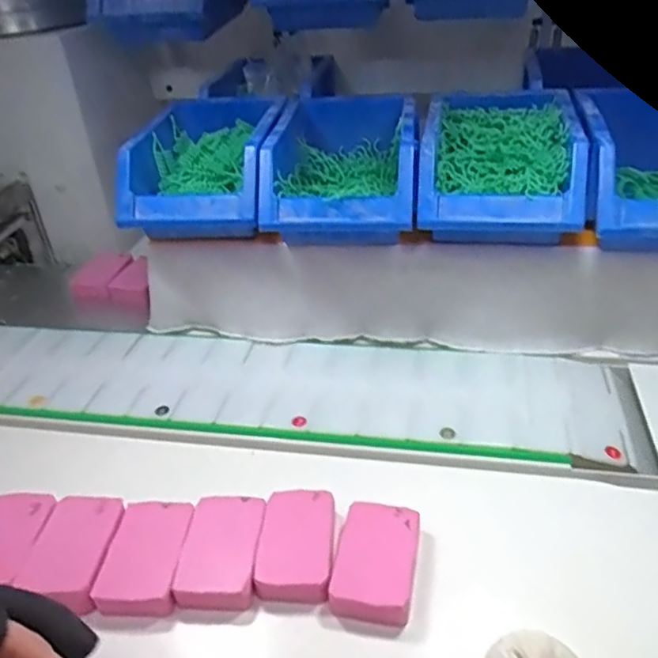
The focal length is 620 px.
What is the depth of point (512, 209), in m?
0.495
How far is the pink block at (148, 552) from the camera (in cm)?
38.8
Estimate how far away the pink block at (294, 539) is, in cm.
38.7
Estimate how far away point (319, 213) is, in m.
0.527
